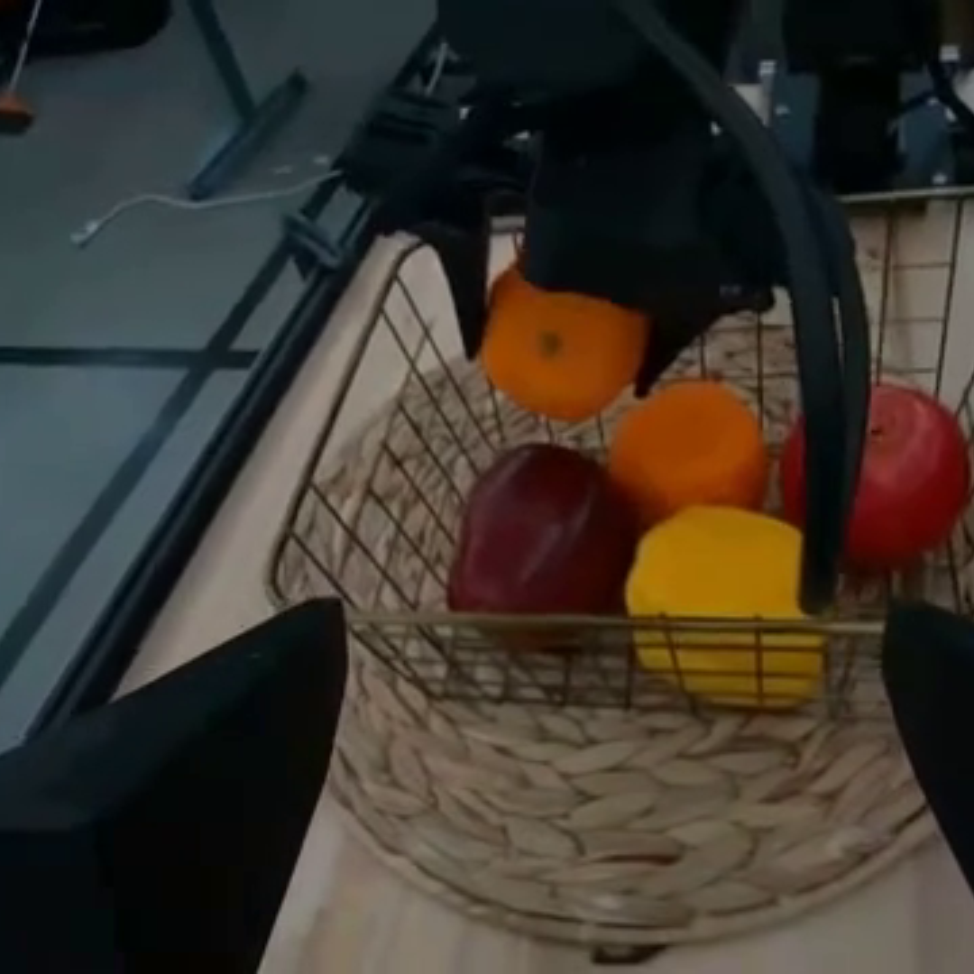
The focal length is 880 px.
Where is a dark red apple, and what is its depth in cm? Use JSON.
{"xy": [550, 518], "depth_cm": 37.4}
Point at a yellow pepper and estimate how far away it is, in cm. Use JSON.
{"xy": [718, 555], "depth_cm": 34.5}
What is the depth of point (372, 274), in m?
0.662
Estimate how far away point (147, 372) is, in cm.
212.7
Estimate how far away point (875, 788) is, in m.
0.348
